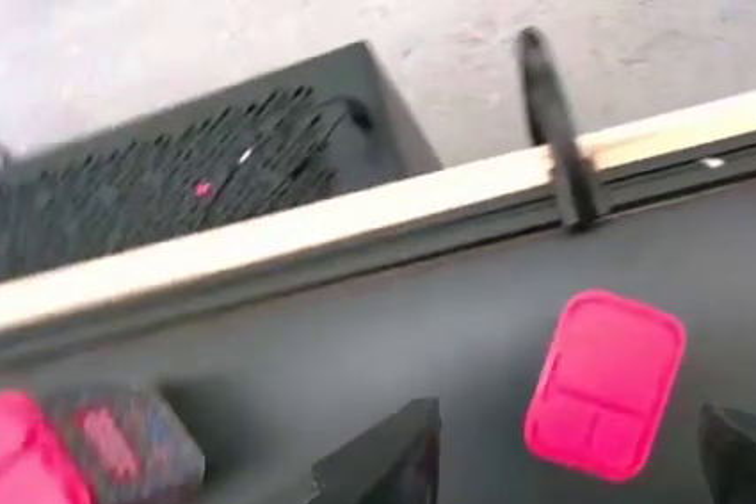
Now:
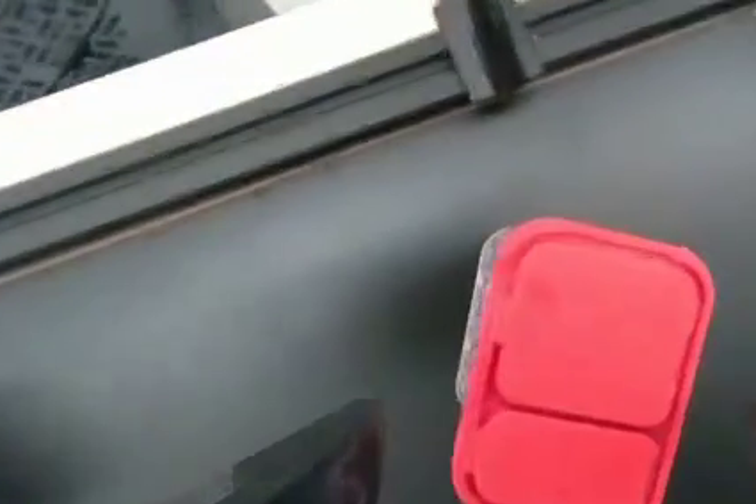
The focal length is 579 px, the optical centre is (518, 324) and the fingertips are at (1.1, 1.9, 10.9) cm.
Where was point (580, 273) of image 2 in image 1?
[606, 321]
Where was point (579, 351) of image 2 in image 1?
[602, 363]
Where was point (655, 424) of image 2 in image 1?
[643, 410]
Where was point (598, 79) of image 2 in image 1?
[648, 219]
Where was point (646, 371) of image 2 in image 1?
[639, 379]
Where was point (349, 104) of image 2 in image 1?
[484, 222]
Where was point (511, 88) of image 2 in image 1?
[589, 219]
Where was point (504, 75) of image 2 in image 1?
[585, 211]
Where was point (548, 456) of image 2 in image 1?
[580, 423]
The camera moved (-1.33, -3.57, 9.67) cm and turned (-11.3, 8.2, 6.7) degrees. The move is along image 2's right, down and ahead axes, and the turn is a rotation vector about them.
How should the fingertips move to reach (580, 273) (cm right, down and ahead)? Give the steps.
In image 1: (606, 321)
Lens distortion: small
With the camera's turn undone = (606, 321) rotated by (11.3, -8.2, -6.7) degrees = (516, 200)
Shift in y = 200 − 273 = -73 px
Pixels from centre = 200 − 324 = -124 px
Depth = (focal length × move down − pixels from centre × move ahead) ÷ shift = (579 × (-3.57) − (-124) × 9.67) ÷ (-73) = (-2067.03 − (-1199.08)) ÷ (-73) = -867.95 ÷ (-73) = 11.9 cm
Right of the camera = (x − centre x) × depth ÷ focal length = (580 − 518) × 11.9 ÷ 579 = 1.3 cm
Down from the camera = (y − centre y) × depth ÷ focal length = (273 − 324) × 11.9 ÷ 579 = -1.0 cm
From the fingertips = (right, down, depth) − fingertips = (1.3, -1.0, 11.9) − (1.1, 1.9, 10.9) = (0.2, -2.9, 1.0) cm
Is that point where the fingertips would close? no
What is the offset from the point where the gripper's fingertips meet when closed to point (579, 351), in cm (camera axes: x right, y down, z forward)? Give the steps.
In image 1: (602, 363)
Lens distortion: small
With the camera's turn undone = (602, 363) rotated by (11.3, -8.2, -6.7) degrees = (516, 243)
Shift in y = 243 − 351 = -108 px
Pixels from centre = 243 − 324 = -81 px
Depth = (focal length × move down − pixels from centre × move ahead) ÷ shift = (579 × (-3.57) − (-81) × 9.67) ÷ (-108) = (-2067.03 − (-783.27)) ÷ (-108) = -1283.76 ÷ (-108) = 11.9 cm
Right of the camera = (x − centre x) × depth ÷ focal length = (579 − 518) × 11.9 ÷ 579 = 1.3 cm
Down from the camera = (y − centre y) × depth ÷ focal length = (351 − 324) × 11.9 ÷ 579 = 0.6 cm
From the fingertips = (right, down, depth) − fingertips = (1.3, 0.6, 11.9) − (1.1, 1.9, 10.9) = (0.2, -1.3, 1.0) cm
Is that point where the fingertips would close? maybe
